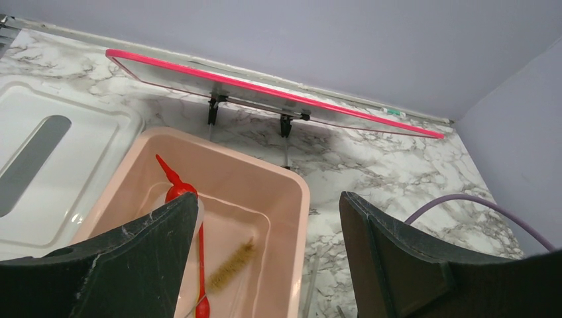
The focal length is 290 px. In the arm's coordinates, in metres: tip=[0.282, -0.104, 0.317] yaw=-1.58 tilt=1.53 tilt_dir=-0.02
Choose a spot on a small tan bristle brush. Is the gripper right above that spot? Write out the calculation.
Small tan bristle brush: at (230, 267)
Going straight down, the gripper lands at: (192, 307)
Offset right in the image ≈ 0.044 m
Offset up in the image ≈ 0.056 m
Image right, in the arm's axes = (cos(yaw), sin(yaw)) = (cos(-1.58), sin(-1.58)) = (-0.009, -1.000)
Image up, in the arm's axes = (-sin(yaw), cos(yaw)) = (1.000, -0.009)
Move = offset right × image right + offset up × image up = 0.044 × (-0.009, -1.000) + 0.056 × (1.000, -0.009) = (0.056, -0.045) m
New position = tip + move = (0.282, -0.104) + (0.056, -0.045) = (0.338, -0.149) m
Distance to move = √(0.056² + (-0.045)²) = 0.072 m
Lined up (within 0.02 m)? 0.072 ≥ 0.02, so no
